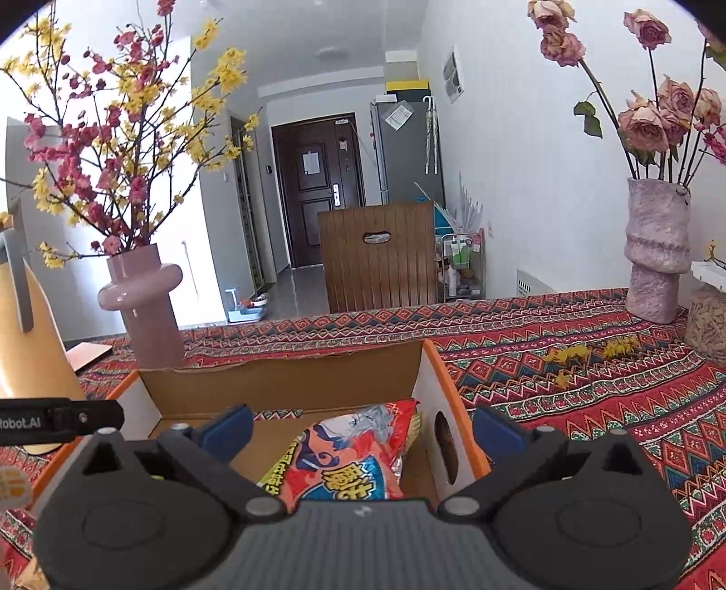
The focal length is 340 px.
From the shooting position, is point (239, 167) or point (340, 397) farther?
point (239, 167)

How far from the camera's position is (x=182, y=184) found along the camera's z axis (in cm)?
230.4

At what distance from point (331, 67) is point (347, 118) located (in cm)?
80.0

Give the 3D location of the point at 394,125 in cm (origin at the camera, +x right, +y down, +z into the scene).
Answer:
(27.0, -176.0, 255.0)

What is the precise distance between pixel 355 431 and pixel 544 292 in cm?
118.5

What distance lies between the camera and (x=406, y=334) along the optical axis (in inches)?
19.95

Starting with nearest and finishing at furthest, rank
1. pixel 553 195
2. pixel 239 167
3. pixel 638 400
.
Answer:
pixel 638 400 → pixel 553 195 → pixel 239 167

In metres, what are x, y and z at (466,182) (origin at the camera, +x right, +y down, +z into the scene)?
(0.688, -0.974, 2.050)

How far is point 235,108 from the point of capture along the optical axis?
295.0 centimetres

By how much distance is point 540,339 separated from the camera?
429 millimetres

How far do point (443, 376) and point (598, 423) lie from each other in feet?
0.564

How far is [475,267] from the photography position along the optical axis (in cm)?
192.0

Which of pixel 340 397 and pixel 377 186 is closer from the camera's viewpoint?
pixel 340 397

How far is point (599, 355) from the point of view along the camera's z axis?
1.187ft

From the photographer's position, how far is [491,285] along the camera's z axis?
5.970 feet

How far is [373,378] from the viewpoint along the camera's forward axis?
32.8cm

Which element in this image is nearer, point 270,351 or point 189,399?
point 189,399

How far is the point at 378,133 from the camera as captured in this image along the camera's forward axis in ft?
8.543

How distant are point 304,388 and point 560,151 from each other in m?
1.085

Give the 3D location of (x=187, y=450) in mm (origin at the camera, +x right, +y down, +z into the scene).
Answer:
(-43, 30, 71)

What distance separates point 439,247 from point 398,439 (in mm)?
1840

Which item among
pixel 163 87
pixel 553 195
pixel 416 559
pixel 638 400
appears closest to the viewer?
pixel 416 559

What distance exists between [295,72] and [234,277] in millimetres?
2727
